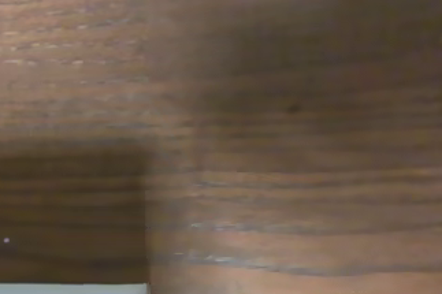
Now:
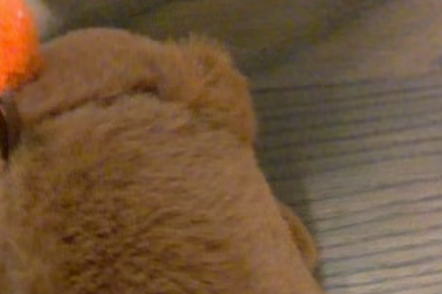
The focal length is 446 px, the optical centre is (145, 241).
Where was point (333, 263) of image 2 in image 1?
out of view
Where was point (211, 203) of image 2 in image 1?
out of view
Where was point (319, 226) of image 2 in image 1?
out of view
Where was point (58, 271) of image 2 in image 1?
out of view
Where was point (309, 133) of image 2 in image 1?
out of view
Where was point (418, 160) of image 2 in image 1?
out of view
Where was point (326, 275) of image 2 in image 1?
out of view
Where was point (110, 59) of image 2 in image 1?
out of view
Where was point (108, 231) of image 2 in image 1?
out of view
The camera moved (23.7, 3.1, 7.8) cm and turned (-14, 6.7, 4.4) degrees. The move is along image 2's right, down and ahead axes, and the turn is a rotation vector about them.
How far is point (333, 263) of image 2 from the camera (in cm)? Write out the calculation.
Match in image 1: out of view, so can't triangulate
Depth ≈ 12.8 cm
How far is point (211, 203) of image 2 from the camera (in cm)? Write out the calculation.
Match in image 1: out of view, so can't triangulate
Depth ≈ 7.2 cm
